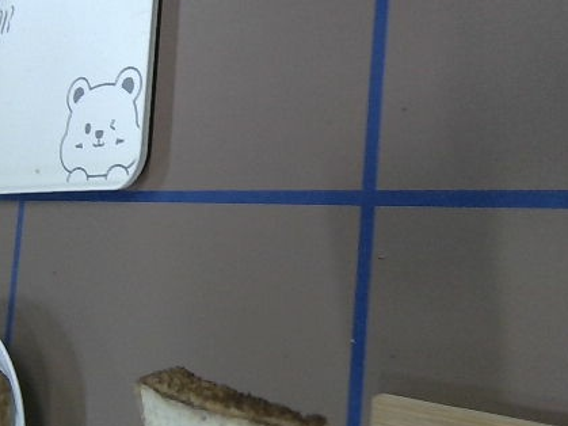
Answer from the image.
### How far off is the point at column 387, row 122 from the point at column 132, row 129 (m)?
I get 0.242 meters.

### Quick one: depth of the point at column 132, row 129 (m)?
0.547 meters from the camera.

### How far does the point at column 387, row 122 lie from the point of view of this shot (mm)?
Maybe 413 millimeters.

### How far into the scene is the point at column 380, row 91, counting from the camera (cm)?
About 41.8 centimeters.

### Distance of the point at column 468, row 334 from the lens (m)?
I'd say 0.369 meters.

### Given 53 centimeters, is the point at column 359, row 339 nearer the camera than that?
yes

